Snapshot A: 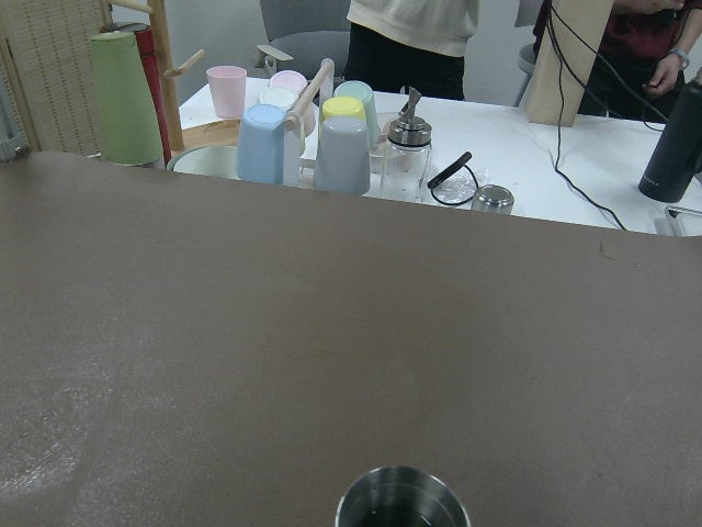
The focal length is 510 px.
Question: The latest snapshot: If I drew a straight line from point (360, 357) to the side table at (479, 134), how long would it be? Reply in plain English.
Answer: The distance is about 30.0 inches.

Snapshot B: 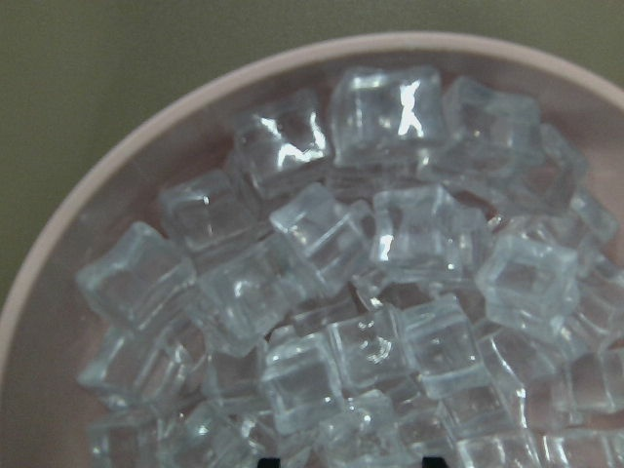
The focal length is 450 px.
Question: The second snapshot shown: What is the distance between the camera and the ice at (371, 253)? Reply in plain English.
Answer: 5.4 inches from the camera.

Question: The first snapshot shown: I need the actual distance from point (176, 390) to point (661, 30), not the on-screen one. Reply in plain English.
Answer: Just about 62.7 inches.

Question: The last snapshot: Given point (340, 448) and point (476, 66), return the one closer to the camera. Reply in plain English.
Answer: It's point (476, 66).

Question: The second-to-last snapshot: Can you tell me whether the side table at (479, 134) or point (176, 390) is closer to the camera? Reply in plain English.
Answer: Point (176, 390) is closer to the camera.

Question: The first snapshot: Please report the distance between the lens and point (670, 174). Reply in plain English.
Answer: It's 32.4 inches away.

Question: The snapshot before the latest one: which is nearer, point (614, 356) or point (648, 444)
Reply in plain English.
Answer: It's point (648, 444).

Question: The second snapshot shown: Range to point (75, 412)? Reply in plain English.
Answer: Somewhere near 5.0 inches.

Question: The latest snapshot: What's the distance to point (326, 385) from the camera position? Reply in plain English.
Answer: The camera is 5.7 inches from point (326, 385).

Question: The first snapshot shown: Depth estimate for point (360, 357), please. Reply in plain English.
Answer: I'd say 15.5 inches.

